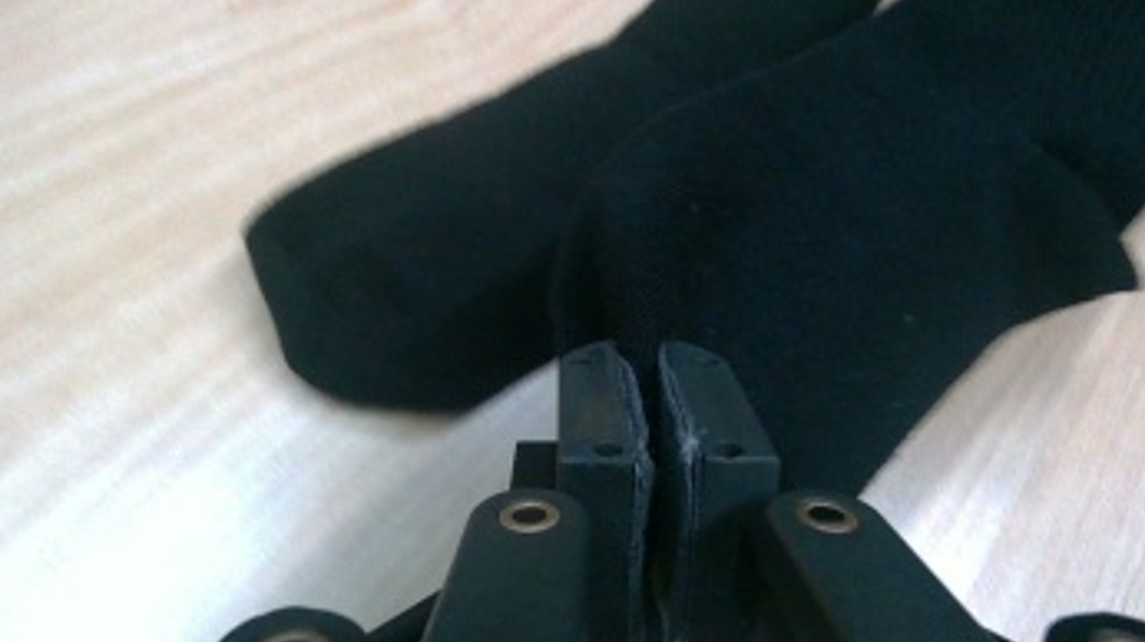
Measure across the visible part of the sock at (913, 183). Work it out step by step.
True size ≈ 7.5 cm
Edges: (814, 50), (1018, 323)
Size in the image = √((1018 − 814)² + (323 − 50)²) = 341 px
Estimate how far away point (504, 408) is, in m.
0.18
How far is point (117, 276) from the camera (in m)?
0.18
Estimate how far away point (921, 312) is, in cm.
13.9
